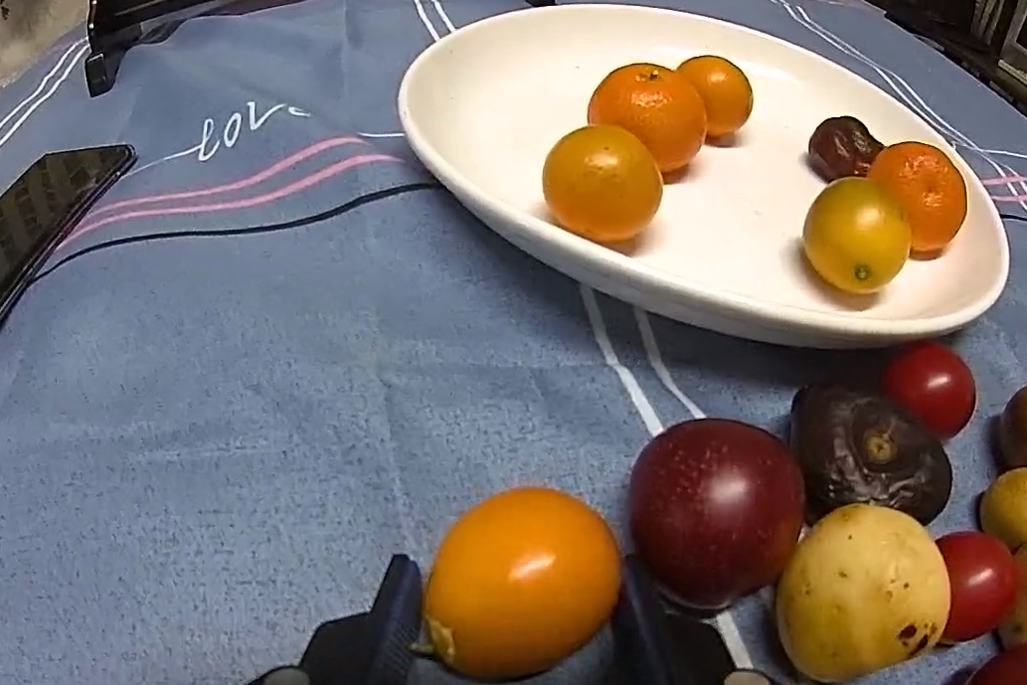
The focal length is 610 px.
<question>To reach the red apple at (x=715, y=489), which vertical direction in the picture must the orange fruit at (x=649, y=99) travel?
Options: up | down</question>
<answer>down</answer>
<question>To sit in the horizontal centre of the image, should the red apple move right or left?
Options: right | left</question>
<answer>left</answer>
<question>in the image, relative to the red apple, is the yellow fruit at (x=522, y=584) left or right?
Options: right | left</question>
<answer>left</answer>
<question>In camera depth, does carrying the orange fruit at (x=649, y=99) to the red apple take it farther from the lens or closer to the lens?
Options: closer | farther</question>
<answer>closer</answer>
